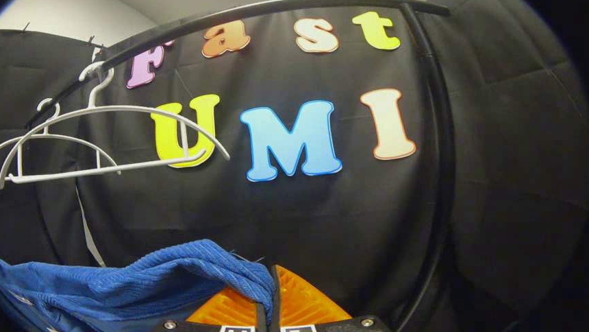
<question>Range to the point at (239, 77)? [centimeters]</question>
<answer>Approximately 81.3cm</answer>
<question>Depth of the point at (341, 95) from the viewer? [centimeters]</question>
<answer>Approximately 81.5cm</answer>
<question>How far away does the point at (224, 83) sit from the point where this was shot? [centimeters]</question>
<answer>Approximately 81.5cm</answer>
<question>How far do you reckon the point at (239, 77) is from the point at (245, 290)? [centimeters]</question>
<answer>Approximately 88.8cm</answer>
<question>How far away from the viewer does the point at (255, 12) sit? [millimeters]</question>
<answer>Approximately 174mm</answer>
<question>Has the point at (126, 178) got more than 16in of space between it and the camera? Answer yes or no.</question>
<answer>Yes</answer>
